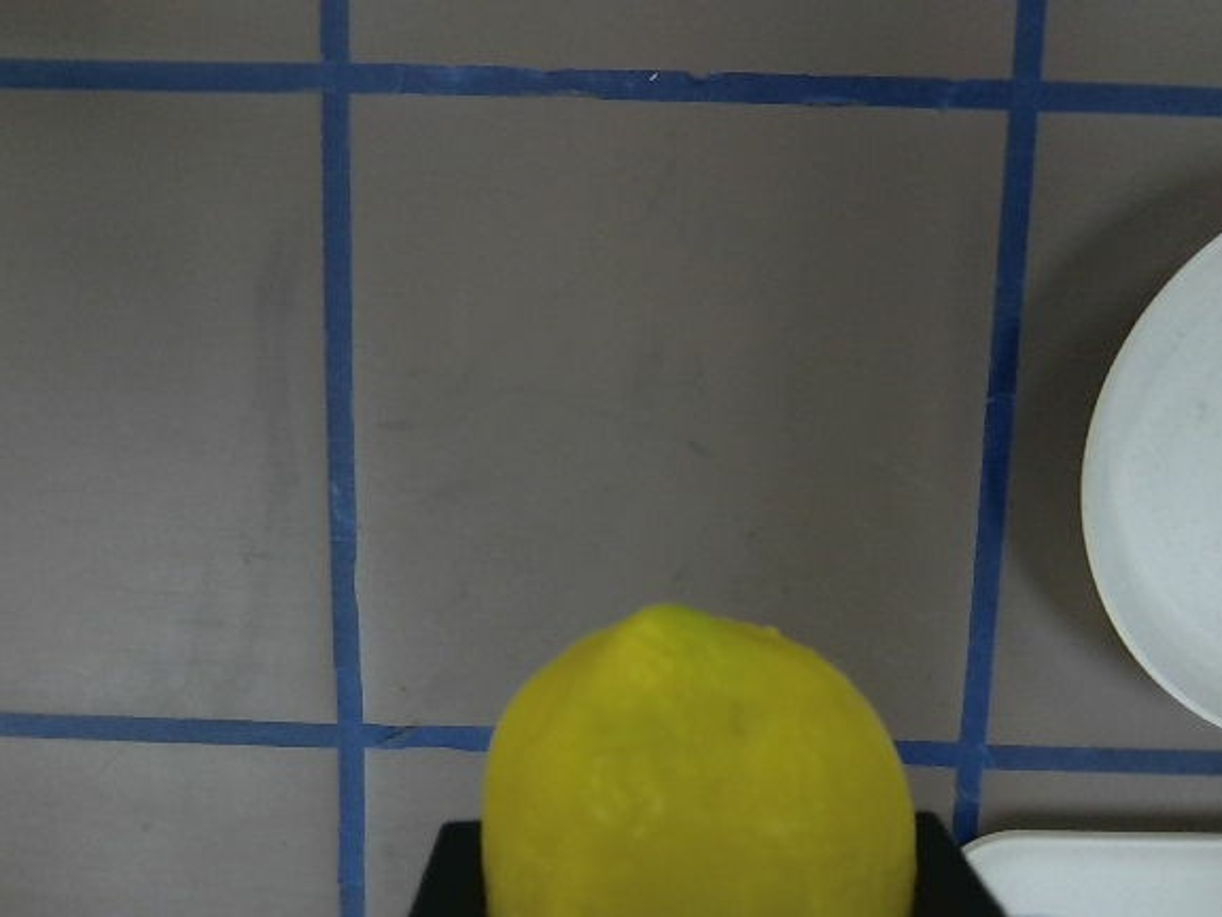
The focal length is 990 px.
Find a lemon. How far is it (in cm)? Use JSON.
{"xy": [701, 816], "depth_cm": 11.3}
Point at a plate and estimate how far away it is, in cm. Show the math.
Position in the image: (1186, 451)
Opposite edges: (1184, 266), (1184, 703)
Span in pixels = 703 - 266 = 437 px
Physical span ≈ 14.9 cm
Depth = focal length * physical span / span in pixels = 990 * 14.9 / 437 = 33.8 cm
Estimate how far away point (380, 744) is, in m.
0.380
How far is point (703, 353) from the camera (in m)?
0.353
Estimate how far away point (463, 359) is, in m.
0.355
